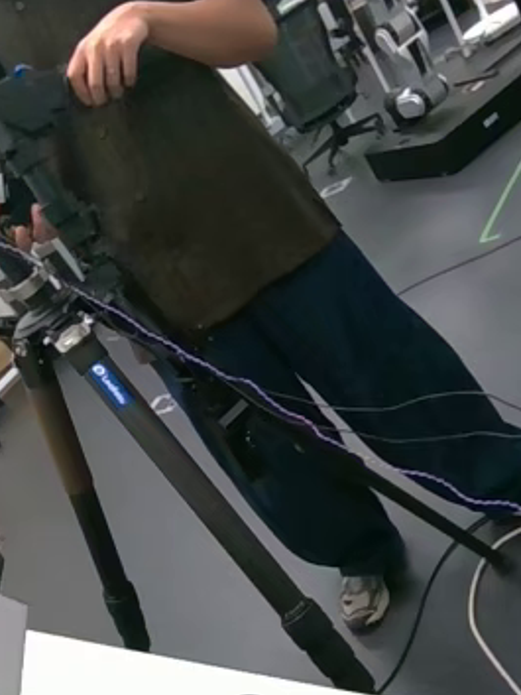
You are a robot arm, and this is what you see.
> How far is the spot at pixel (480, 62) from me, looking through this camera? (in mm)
4398 mm.
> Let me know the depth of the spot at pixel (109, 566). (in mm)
1124 mm.
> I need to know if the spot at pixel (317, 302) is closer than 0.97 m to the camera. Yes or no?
No.
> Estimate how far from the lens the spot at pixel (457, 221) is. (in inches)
127.3 in.
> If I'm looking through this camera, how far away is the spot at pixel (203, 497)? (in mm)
896 mm.
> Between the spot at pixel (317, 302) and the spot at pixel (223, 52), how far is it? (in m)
0.393 m.
